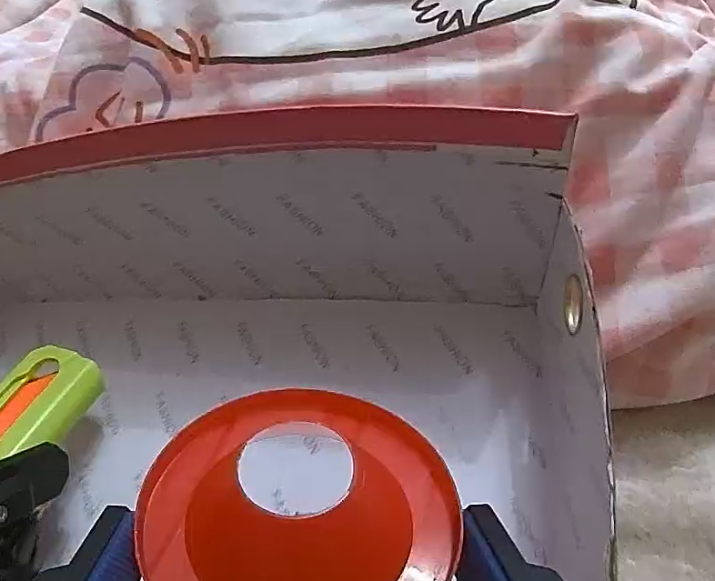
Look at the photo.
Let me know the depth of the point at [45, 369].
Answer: Approx. 18.5 cm
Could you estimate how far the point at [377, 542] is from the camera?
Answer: Approx. 10.1 cm
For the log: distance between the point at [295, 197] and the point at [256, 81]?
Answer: Approx. 7.3 cm
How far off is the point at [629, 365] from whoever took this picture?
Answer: Approx. 20.5 cm
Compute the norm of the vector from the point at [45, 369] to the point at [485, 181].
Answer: Approx. 17.0 cm
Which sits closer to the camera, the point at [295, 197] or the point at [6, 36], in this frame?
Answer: The point at [295, 197]
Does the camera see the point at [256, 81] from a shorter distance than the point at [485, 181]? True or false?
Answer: False
